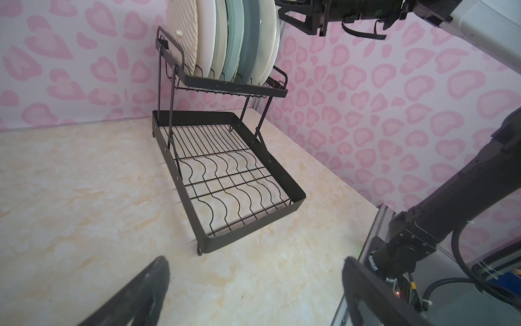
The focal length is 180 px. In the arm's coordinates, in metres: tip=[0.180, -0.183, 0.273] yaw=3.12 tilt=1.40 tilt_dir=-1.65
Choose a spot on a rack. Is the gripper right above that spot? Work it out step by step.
Rack: pixel (225, 181)
Where the gripper would land: below the image
Offset right in the image ≈ 0.010 m
Offset up in the image ≈ 0.338 m
Image right, in the arm's axes = (cos(yaw), sin(yaw)) = (cos(3.12), sin(3.12)) = (-1.000, 0.022)
Image up, in the arm's axes = (-sin(yaw), cos(yaw)) = (-0.022, -1.000)
Move = offset right * image right + offset up * image up = 0.010 * (-1.000, 0.022) + 0.338 * (-0.022, -1.000) = (-0.017, -0.338) m
Goal = tip + move = (0.180, -0.183) + (-0.017, -0.338) = (0.163, -0.521) m
Distance to move = sqrt((-0.017)^2 + (-0.338)^2) = 0.338 m
Lined up (within 0.02 m)? 0.338 >= 0.02, so no
